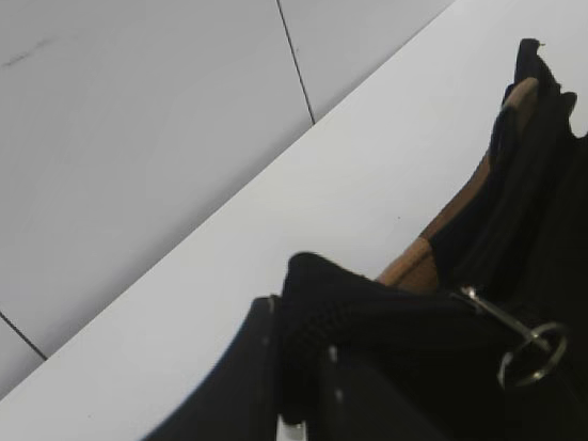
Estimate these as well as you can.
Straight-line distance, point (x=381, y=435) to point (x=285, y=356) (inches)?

1.1 inches

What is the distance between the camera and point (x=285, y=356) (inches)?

3.7 inches

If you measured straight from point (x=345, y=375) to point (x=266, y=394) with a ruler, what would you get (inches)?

0.5 inches

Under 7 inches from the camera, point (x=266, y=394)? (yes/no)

yes

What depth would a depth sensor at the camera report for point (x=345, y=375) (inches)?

3.4 inches

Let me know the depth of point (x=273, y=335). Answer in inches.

3.9 inches

